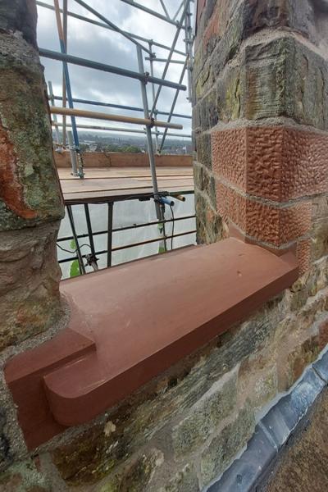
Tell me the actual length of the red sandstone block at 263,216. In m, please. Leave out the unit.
0.41
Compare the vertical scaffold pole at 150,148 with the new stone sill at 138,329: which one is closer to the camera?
new stone sill
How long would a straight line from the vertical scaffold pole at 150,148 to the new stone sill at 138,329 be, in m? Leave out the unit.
2.48
